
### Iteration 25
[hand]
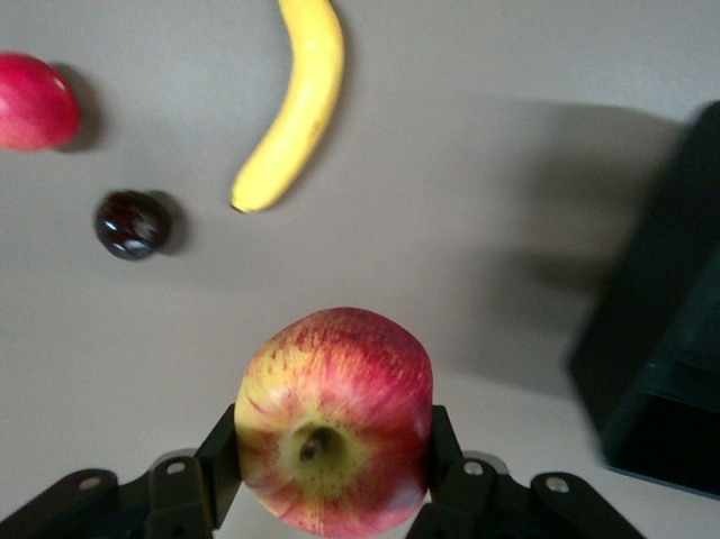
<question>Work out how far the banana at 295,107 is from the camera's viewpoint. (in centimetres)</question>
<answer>about 32.8 cm</answer>
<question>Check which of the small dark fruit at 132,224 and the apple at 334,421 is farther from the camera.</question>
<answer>the small dark fruit</answer>
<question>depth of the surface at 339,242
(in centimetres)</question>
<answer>about 40.1 cm</answer>

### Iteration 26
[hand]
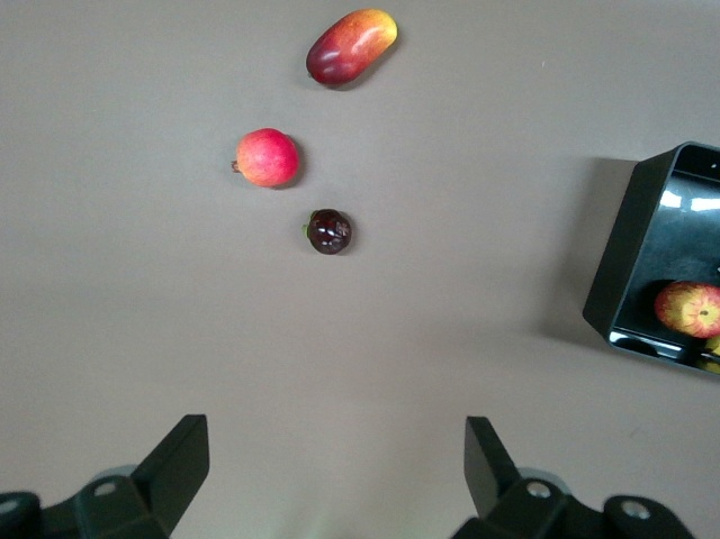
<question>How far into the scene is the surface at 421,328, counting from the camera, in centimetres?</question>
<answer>about 62.7 cm</answer>
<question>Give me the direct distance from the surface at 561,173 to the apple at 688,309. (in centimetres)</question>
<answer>about 22.6 cm</answer>
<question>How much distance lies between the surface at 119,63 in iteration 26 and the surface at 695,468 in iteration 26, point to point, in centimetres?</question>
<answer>about 100.3 cm</answer>
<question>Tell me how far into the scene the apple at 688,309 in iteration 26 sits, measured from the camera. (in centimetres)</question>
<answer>about 52.1 cm</answer>
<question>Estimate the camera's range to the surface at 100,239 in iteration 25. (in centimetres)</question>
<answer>about 36.9 cm</answer>
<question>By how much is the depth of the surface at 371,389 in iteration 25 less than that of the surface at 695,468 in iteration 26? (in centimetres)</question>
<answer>49.6 cm</answer>
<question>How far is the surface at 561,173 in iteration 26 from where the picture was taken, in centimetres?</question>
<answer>about 57.7 cm</answer>
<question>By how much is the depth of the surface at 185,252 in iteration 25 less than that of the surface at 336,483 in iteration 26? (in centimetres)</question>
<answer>26.0 cm</answer>
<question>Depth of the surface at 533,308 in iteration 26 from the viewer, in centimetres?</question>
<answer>about 60.8 cm</answer>
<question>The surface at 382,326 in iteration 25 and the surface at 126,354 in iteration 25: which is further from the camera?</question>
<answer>the surface at 126,354 in iteration 25</answer>
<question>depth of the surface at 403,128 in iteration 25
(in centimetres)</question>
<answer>about 36.5 cm</answer>
